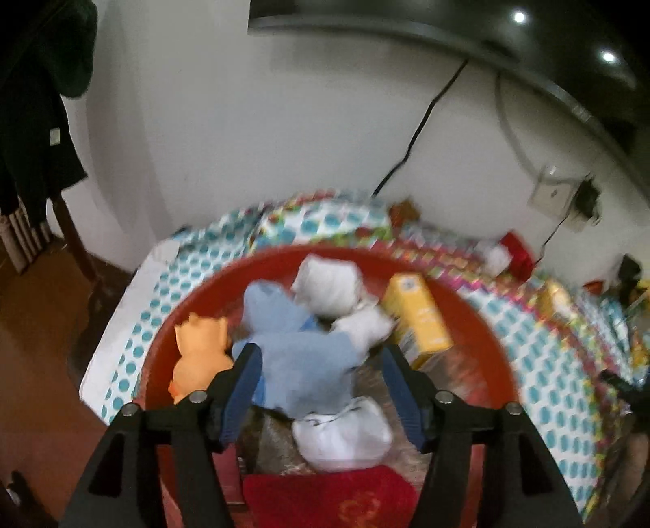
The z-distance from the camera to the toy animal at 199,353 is 7 inches.
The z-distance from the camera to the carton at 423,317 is 8 inches.
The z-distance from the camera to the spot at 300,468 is 6 inches.
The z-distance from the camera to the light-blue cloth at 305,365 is 6 inches.
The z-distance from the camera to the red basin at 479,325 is 9 inches.
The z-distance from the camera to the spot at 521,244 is 14 inches.
